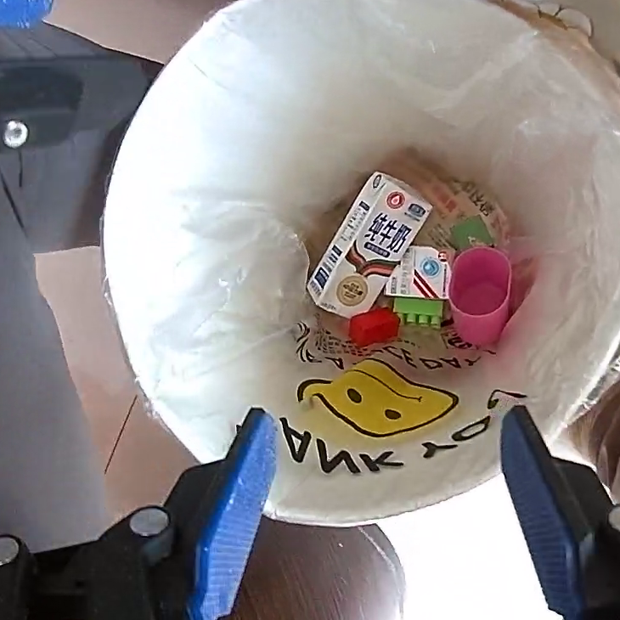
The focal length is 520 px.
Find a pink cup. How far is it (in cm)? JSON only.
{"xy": [478, 284], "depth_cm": 42.9}
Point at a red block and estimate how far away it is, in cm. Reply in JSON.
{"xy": [374, 326], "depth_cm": 43.2}
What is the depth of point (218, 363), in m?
0.26
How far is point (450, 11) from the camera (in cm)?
21.0
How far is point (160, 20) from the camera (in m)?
0.56
